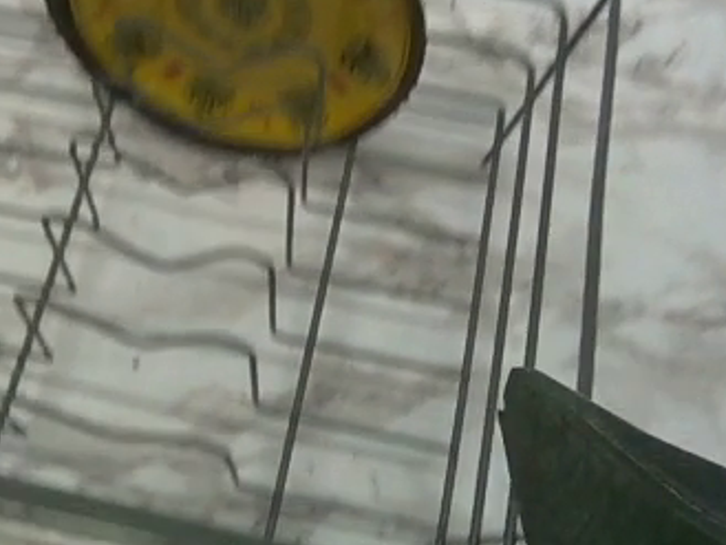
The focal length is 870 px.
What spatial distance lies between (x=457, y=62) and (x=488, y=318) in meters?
0.136

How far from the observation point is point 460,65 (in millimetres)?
434

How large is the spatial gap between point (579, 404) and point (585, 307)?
10.40 inches

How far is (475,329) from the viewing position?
1.224 feet

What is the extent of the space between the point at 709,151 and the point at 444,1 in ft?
0.489

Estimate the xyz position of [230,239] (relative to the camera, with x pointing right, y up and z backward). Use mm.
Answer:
(-59, 15, -379)

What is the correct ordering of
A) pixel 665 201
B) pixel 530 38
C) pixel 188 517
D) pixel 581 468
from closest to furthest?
pixel 581 468 → pixel 188 517 → pixel 665 201 → pixel 530 38

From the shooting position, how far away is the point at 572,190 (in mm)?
409

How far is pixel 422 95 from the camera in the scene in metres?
0.423

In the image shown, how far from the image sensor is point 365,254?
0.382m

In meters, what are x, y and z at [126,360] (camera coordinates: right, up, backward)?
(-0.098, -0.037, -0.351)

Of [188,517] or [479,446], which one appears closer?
[188,517]

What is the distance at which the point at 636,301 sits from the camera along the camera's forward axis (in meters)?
0.387

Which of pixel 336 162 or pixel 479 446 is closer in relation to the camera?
pixel 479 446

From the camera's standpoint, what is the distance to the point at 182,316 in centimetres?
36.2

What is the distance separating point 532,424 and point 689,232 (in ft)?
0.979

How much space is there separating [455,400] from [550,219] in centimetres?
9.8

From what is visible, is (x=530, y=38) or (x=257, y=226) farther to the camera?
(x=530, y=38)

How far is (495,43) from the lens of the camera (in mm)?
443

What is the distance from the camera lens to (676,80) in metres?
0.442

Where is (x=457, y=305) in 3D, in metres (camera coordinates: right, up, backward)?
(0.040, -0.014, -0.377)

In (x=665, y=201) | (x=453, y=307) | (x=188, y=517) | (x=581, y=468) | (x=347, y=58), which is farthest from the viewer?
(x=665, y=201)
